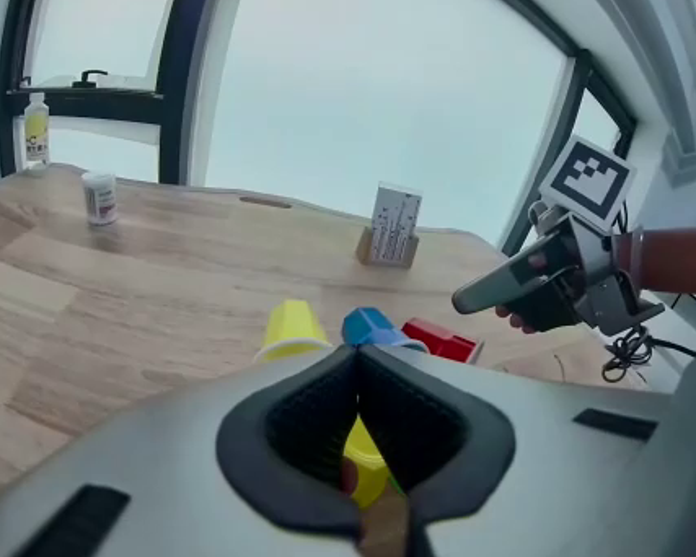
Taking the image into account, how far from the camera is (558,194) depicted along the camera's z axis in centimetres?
14.9

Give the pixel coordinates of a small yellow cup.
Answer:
[365,460]

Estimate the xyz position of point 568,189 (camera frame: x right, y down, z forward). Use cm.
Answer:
(17.2, -6.0, 14.4)

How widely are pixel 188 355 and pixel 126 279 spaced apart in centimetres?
14.1

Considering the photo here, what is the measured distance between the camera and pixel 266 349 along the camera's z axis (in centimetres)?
17.4

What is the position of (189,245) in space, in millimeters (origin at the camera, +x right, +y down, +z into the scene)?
(-239, -42, 333)

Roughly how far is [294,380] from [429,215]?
1.130 metres

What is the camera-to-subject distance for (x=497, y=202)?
3.735ft

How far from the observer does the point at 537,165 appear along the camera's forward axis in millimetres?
1022

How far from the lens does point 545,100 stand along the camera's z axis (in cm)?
82.7

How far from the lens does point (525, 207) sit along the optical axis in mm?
1135

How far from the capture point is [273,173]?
83.1 centimetres

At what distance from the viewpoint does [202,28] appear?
0.429m

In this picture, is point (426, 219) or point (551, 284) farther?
point (426, 219)

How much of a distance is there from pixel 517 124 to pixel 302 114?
40.02 inches

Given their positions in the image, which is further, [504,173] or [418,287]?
[504,173]

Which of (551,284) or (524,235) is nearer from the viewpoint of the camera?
(551,284)

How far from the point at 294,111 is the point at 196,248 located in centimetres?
65.1
